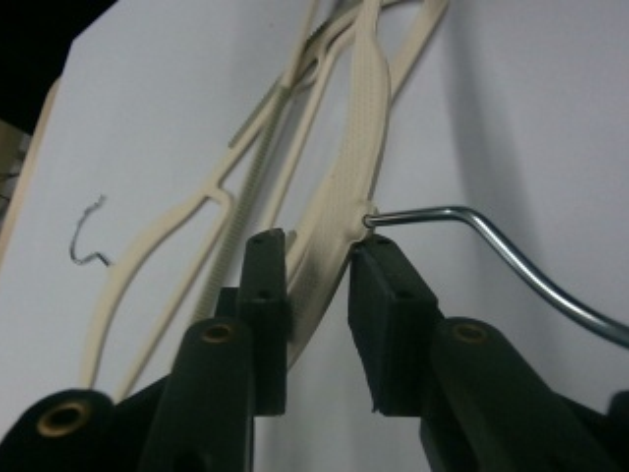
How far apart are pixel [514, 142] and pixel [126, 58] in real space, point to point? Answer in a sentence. Pixel [514, 142] and pixel [126, 58] sit about 36.5 centimetres from each other.
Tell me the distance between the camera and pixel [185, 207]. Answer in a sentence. Seen from the camera, pixel [185, 207] lies at a depth of 25.0 centimetres.
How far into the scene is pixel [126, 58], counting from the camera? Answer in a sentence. By my estimate, pixel [126, 58] is 39.0 centimetres from the camera.
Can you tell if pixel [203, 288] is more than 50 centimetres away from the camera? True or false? false
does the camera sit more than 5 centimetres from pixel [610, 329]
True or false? true
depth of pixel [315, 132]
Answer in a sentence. The camera is separated from pixel [315, 132] by 21.5 centimetres.
